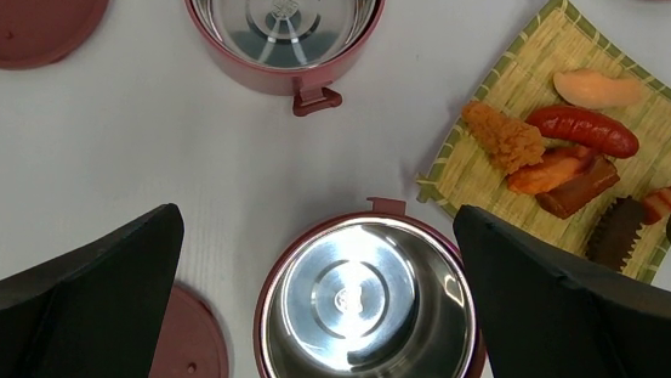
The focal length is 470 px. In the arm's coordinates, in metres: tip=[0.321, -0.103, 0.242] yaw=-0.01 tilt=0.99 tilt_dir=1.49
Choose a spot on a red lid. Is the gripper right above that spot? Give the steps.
Red lid: at (6, 15)
Spot straight below the gripper: (294, 218)
Error right in the image ≈ -0.230 m
Error up in the image ≈ 0.154 m
Image right, in the arm's axes = (cos(yaw), sin(yaw)) = (cos(-0.01), sin(-0.01)) = (1.000, -0.010)
Image up, in the arm's axes = (-sin(yaw), cos(yaw)) = (0.010, 1.000)
Move = error right × image right + error up × image up = -0.230 × (1.000, -0.010) + 0.154 × (0.010, 1.000) = (-0.228, 0.156) m
New position = tip + move = (0.321, -0.103) + (-0.228, 0.156) = (0.093, 0.053) m
Distance to move = √((-0.228)² + 0.156²) = 0.276 m
Lined up (within 0.02 m)? 0.276 ≥ 0.02, so no
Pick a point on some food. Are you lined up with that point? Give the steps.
Food: at (567, 123)
Spot straight below the gripper: (294, 218)
Error right in the image ≈ 0.215 m
Error up in the image ≈ 0.077 m
Image right, in the arm's axes = (cos(yaw), sin(yaw)) = (cos(-0.01), sin(-0.01)) = (1.000, -0.010)
Image up, in the arm's axes = (-sin(yaw), cos(yaw)) = (0.010, 1.000)
Move = error right × image right + error up × image up = 0.215 × (1.000, -0.010) + 0.077 × (0.010, 1.000) = (0.216, 0.075) m
New position = tip + move = (0.321, -0.103) + (0.216, 0.075) = (0.537, -0.028) m
Distance to move = √(0.216² + 0.075²) = 0.229 m
Lined up (within 0.02 m)? 0.229 ≥ 0.02, so no
